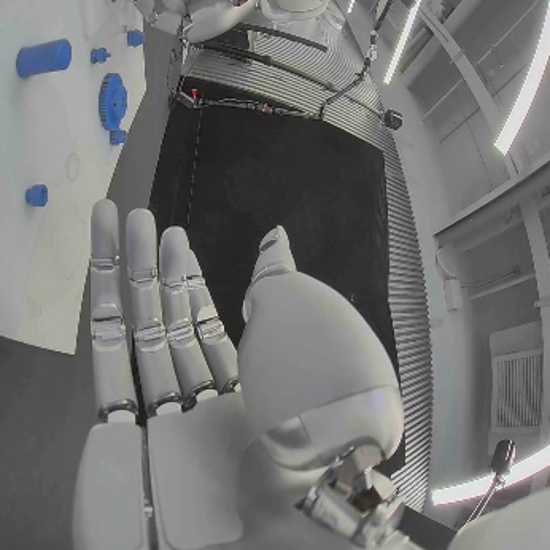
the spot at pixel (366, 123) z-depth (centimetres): 151.9
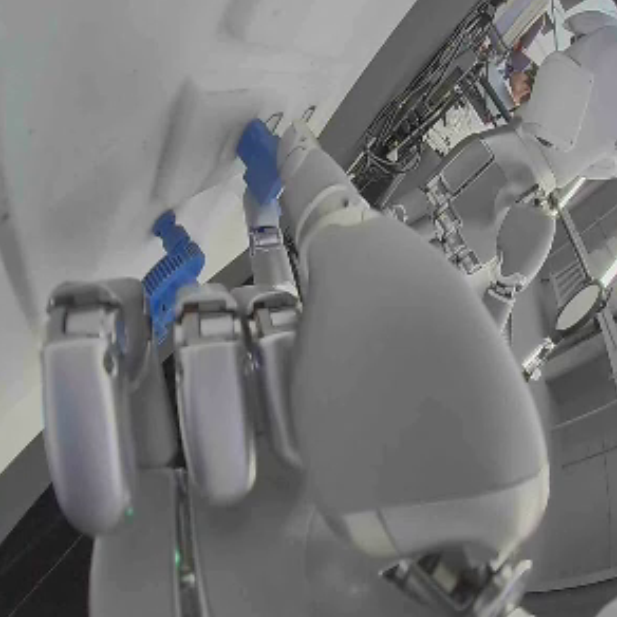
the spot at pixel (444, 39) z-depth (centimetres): 33.9
